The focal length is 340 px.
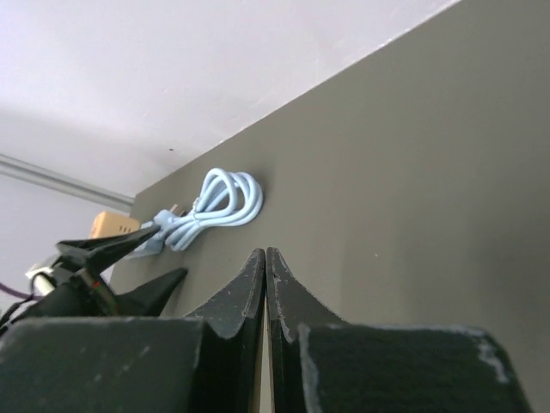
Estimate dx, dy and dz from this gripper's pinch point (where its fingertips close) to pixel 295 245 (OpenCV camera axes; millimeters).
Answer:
(19, 8, 114)

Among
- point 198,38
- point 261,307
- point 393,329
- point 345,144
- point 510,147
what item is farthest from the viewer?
point 198,38

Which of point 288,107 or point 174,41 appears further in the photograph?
point 288,107

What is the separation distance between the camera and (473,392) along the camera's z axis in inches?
1.19

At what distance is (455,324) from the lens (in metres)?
0.155

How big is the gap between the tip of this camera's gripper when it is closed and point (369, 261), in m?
0.083

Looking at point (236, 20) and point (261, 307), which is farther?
point (236, 20)

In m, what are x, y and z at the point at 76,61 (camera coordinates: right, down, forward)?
(-0.206, -0.153, 0.346)

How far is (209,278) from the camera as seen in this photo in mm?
356

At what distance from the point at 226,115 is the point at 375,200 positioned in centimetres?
24.0

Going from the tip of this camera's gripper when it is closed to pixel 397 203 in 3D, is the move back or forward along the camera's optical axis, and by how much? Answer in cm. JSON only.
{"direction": "forward", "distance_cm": 5.3}

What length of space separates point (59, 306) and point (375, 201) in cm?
31.0

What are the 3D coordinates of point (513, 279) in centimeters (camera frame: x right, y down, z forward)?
(10.3, 3.0, 14.3)

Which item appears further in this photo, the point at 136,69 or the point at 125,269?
the point at 125,269

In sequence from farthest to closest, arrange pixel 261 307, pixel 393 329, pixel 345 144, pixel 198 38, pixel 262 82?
pixel 262 82, pixel 198 38, pixel 345 144, pixel 261 307, pixel 393 329

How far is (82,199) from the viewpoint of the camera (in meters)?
0.726

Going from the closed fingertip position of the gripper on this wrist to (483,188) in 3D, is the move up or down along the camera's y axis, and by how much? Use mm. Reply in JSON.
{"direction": "up", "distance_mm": 30}

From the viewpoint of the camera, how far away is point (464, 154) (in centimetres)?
17.9

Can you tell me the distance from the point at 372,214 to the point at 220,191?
17.7 centimetres

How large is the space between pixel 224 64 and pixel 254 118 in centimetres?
8.3

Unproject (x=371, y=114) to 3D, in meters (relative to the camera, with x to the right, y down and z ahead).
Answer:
(0.070, -0.069, 0.244)

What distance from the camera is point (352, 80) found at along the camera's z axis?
275mm

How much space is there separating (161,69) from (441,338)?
0.366m

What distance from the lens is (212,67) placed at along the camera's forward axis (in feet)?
1.061

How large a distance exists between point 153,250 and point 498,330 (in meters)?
0.451

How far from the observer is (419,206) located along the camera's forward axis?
0.190 meters

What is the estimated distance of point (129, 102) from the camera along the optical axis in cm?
40.6
